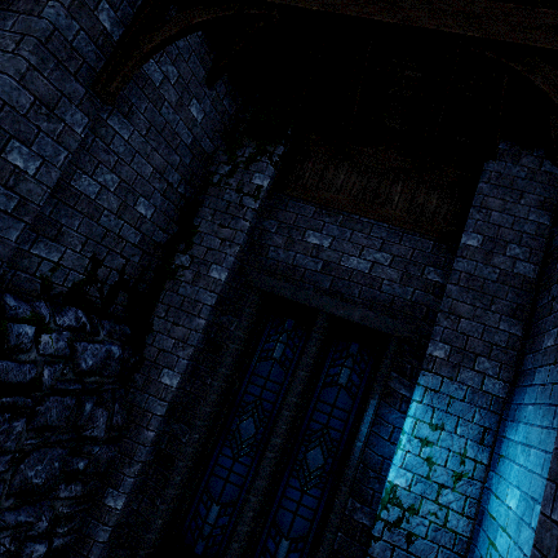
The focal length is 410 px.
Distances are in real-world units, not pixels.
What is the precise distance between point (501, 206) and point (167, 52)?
180 inches

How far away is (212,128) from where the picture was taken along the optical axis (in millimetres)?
6303

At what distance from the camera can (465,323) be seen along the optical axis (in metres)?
4.78

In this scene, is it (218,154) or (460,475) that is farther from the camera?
(218,154)

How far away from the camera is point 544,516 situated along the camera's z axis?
2249mm

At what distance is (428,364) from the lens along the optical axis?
4775 millimetres

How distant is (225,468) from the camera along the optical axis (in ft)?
18.8

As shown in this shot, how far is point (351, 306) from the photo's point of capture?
211 inches

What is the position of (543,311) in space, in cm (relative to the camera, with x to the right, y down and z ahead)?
(303, 37, 437)

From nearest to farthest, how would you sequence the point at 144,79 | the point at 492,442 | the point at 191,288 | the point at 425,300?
the point at 492,442 → the point at 144,79 → the point at 425,300 → the point at 191,288

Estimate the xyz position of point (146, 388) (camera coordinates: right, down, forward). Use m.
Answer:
(-1.65, 1.39, 5.64)

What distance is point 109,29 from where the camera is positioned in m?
3.95

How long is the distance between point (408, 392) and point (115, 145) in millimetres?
4487

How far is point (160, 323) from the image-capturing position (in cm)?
584

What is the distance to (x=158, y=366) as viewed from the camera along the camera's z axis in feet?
18.6

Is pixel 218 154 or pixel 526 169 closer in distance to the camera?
pixel 526 169

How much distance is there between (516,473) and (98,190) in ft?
17.1

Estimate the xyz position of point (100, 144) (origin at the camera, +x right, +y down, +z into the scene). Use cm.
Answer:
(-187, -146, 466)

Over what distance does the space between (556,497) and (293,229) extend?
4.52m

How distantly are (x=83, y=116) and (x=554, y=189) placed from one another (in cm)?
545

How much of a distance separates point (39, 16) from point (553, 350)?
5.32 meters

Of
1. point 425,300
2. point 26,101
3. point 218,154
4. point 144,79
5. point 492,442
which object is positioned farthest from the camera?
point 218,154

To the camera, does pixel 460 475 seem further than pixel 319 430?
No
